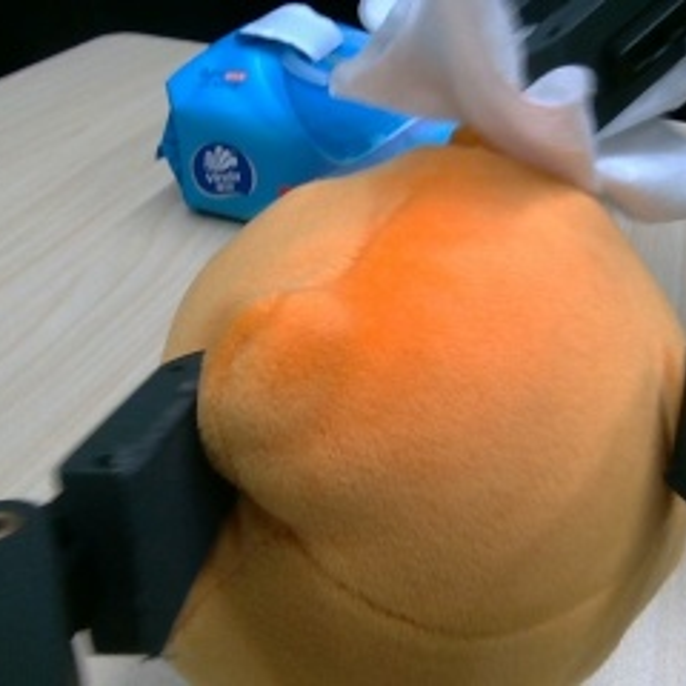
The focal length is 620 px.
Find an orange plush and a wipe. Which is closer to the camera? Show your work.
Orange plush: at (430, 321), depth ≈ 6.9 cm
Wipe: at (438, 67), depth ≈ 11.5 cm
Comparison: 6.9 < 11.5
Answer: orange plush
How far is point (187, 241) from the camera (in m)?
0.31
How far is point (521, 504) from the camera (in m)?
0.07
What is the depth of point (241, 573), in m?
0.08
